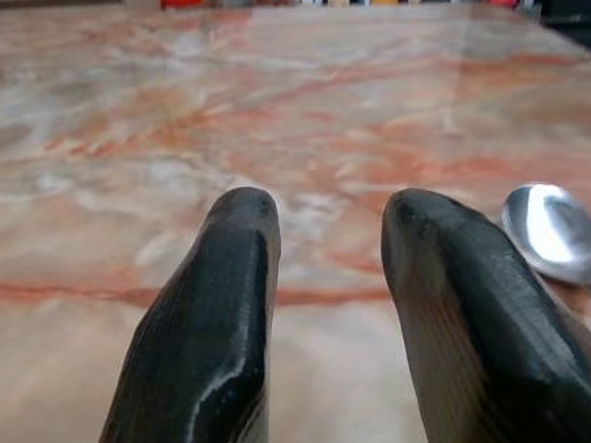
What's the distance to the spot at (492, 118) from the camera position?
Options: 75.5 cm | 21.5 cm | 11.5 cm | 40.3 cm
40.3 cm
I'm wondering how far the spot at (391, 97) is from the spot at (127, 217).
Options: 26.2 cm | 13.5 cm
26.2 cm
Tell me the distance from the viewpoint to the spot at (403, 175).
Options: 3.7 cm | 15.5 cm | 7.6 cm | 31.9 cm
31.9 cm
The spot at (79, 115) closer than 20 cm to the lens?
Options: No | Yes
No
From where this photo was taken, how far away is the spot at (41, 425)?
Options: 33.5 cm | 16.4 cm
16.4 cm
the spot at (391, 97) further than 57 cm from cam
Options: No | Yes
No
